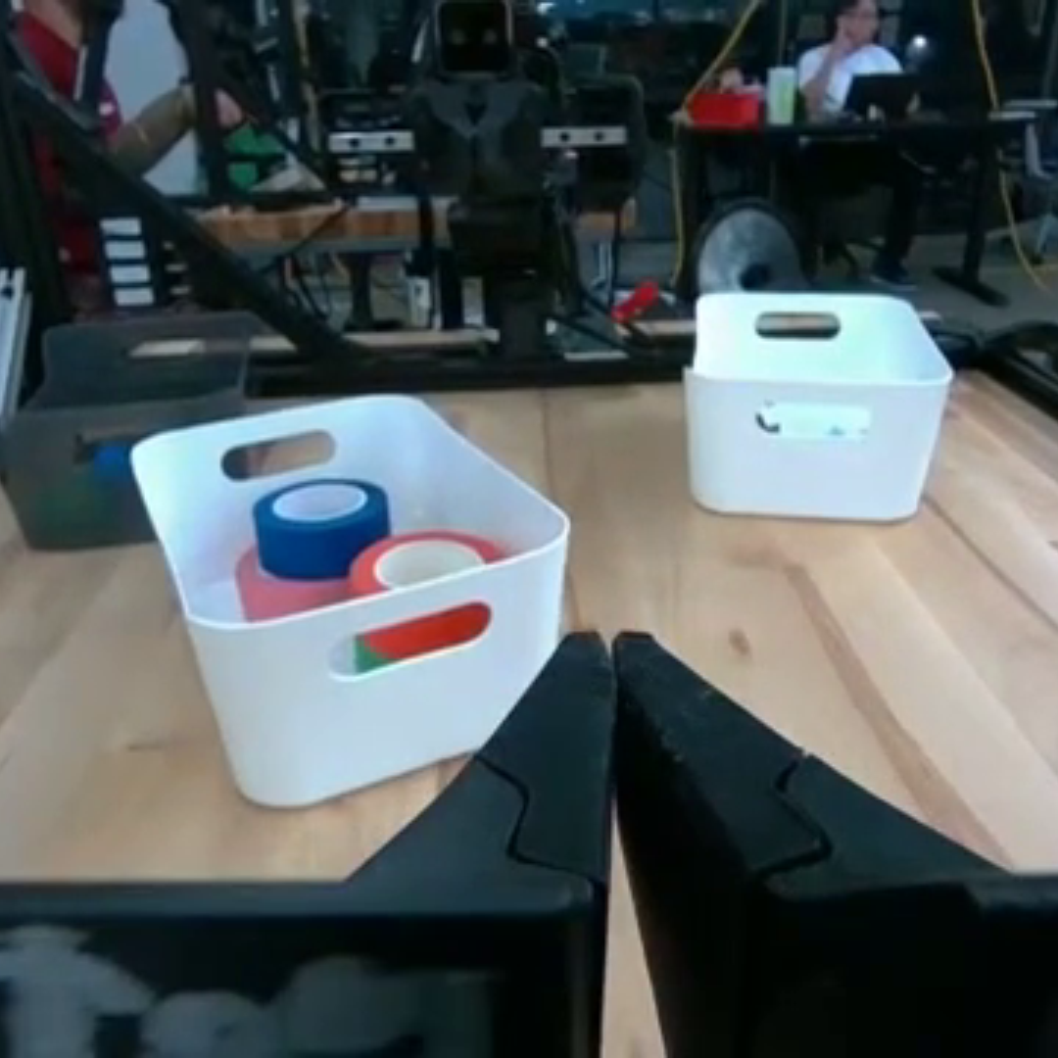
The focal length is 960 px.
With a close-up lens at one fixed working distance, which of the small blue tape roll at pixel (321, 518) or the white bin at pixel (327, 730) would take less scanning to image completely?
The small blue tape roll
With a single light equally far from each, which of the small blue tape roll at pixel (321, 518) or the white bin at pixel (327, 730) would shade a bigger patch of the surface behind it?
The white bin
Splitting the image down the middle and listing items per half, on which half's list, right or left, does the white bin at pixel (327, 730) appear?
Left
